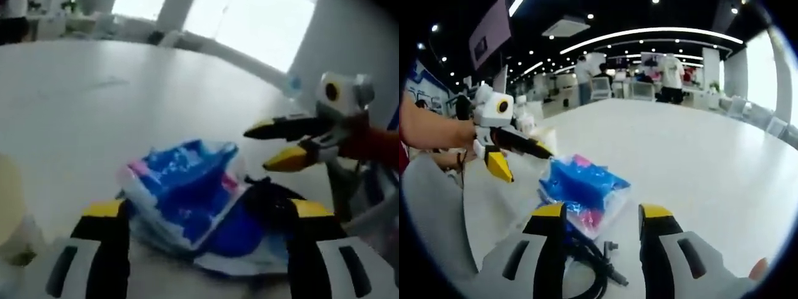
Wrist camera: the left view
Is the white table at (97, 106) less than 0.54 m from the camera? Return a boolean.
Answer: True
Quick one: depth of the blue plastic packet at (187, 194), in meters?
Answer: 0.154 m.
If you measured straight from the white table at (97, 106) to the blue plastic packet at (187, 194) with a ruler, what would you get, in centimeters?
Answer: 25.0 cm.
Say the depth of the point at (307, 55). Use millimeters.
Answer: 1705 mm.
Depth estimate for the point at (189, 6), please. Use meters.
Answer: 2.162 m.
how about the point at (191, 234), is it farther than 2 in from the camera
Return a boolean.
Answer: True
